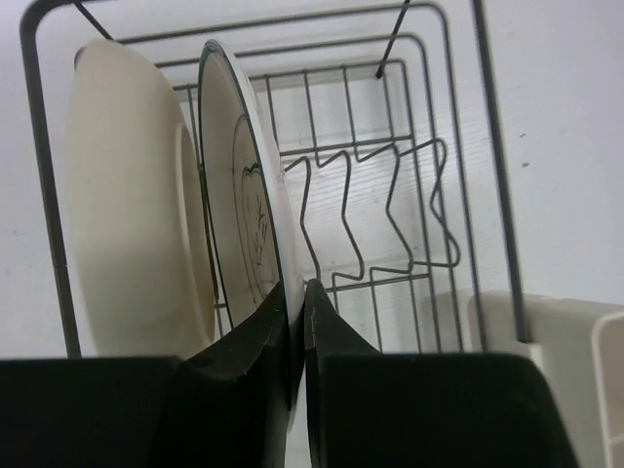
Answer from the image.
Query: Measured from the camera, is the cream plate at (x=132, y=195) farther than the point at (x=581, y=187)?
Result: no
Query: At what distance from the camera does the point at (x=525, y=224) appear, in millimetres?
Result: around 326 mm
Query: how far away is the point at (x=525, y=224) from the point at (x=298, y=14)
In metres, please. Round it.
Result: around 0.26 m
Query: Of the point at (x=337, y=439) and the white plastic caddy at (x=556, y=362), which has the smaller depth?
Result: the point at (x=337, y=439)
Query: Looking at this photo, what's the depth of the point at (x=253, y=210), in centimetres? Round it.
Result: around 19 cm
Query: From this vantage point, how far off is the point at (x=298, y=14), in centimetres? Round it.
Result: around 32 cm
